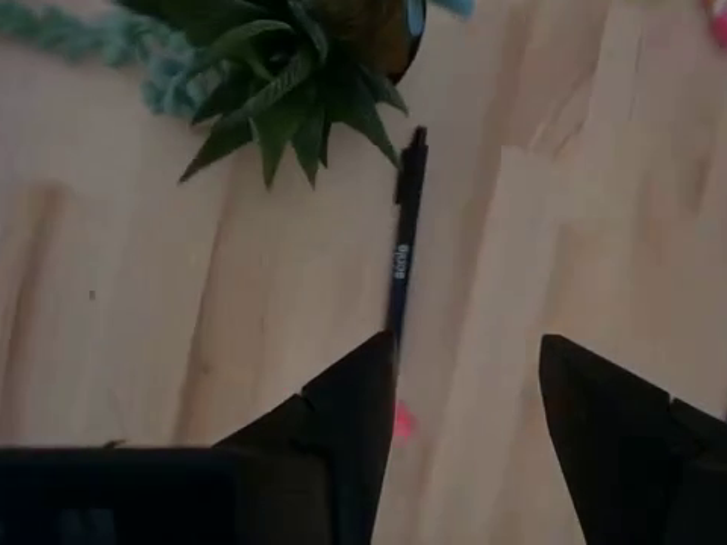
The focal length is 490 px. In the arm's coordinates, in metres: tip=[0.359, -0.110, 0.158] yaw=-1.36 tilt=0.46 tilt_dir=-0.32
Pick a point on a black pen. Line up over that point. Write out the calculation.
Black pen: pixel (409, 182)
Going straight down, the gripper lands at: (379, 324)
Gap right in the picture ≈ 0.016 m
Gap up in the picture ≈ 0.077 m
Picture right, in the arm's axes = (cos(yaw), sin(yaw)) = (cos(-1.36), sin(-1.36)) = (0.209, -0.978)
Picture up, in the arm's axes = (-sin(yaw), cos(yaw)) = (0.978, 0.209)
Move = gap right × picture right + gap up × picture up = 0.016 × (0.209, -0.978) + 0.077 × (0.978, 0.209) = (0.079, 0.000) m
Target = tip + move = (0.359, -0.110) + (0.079, 0.000) = (0.438, -0.110) m
Distance to move = √(0.079² + 0.000²) = 0.079 m
Lined up before moving (within 0.02 m)? 0.079 ≥ 0.02, so no
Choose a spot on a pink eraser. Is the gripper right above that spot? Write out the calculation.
Pink eraser: pixel (726, 24)
Going straight down, the gripper lands at: (379, 324)
Gap right in the picture ≈ 0.218 m
Gap up in the picture ≈ 0.186 m
Picture right, in the arm's axes = (cos(yaw), sin(yaw)) = (cos(-1.36), sin(-1.36)) = (0.209, -0.978)
Picture up, in the arm's axes = (-sin(yaw), cos(yaw)) = (0.978, 0.209)
Move = gap right × picture right + gap up × picture up = 0.218 × (0.209, -0.978) + 0.186 × (0.978, 0.209) = (0.227, -0.174) m
Target = tip + move = (0.359, -0.110) + (0.227, -0.174) = (0.586, -0.284) m
Distance to move = √(0.227² + (-0.174)²) = 0.286 m
Lined up (within 0.02 m)? 0.286 ≥ 0.02, so no
